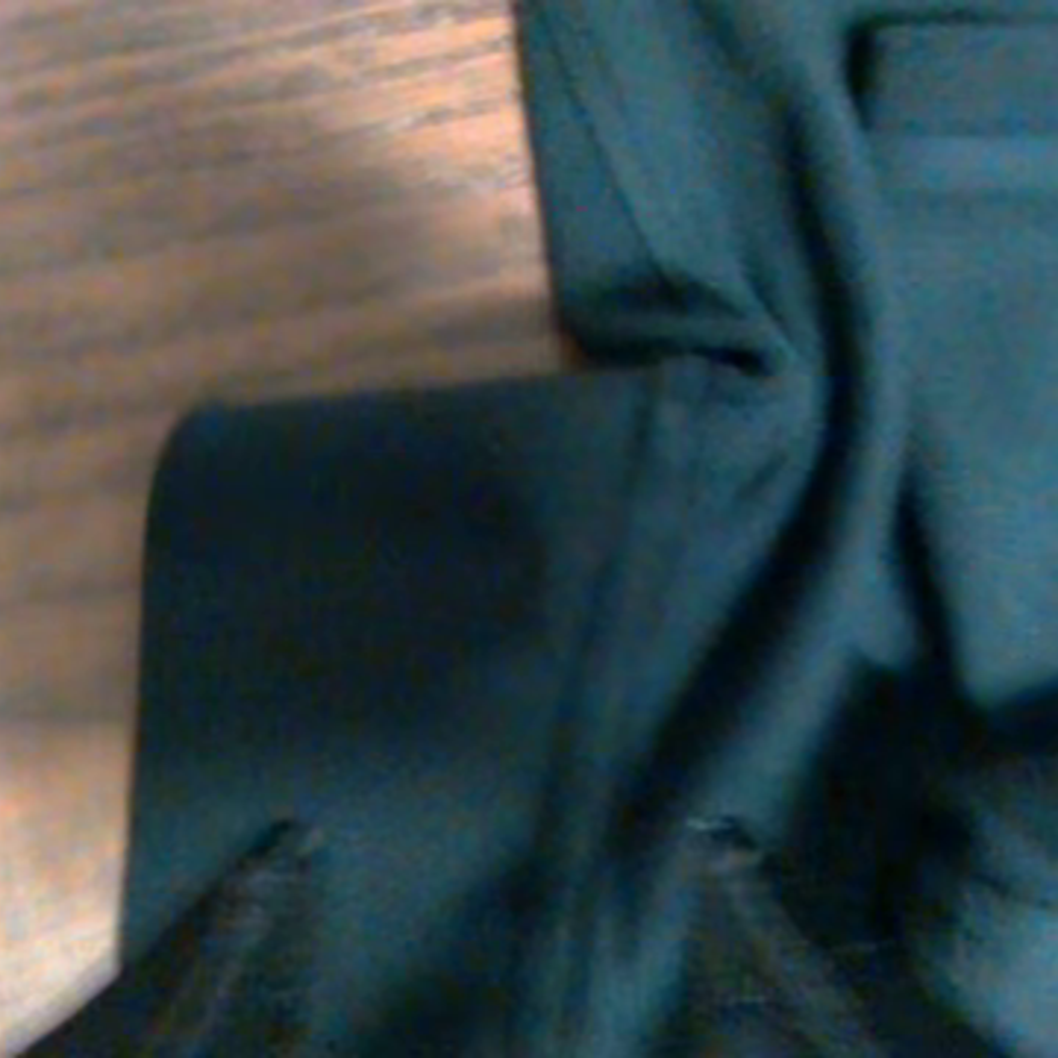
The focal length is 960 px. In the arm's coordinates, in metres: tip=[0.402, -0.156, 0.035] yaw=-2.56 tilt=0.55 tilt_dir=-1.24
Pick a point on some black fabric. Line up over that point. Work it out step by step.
Black fabric: at (927, 577)
Where the gripper would land: (456, 790)
Error right in the picture ≈ 0.071 m
Error up in the picture ≈ 0.031 m
Picture right, in the arm's axes = (cos(yaw), sin(yaw)) = (cos(-2.56), sin(-2.56)) = (-0.836, -0.549)
Picture up, in the arm's axes = (-sin(yaw), cos(yaw)) = (0.549, -0.836)
Move = error right · picture right + error up · picture up = 0.071 · (-0.836, -0.549) + 0.031 · (0.549, -0.836) = (-0.042, -0.065) m
New position = tip + move = (0.402, -0.156) + (-0.042, -0.065) = (0.360, -0.221) m
Length of the move = √((-0.042)² + (-0.065)²) = 0.077 m
Lined up before moving (within 0.02 m)? 0.077 ≥ 0.02, so no
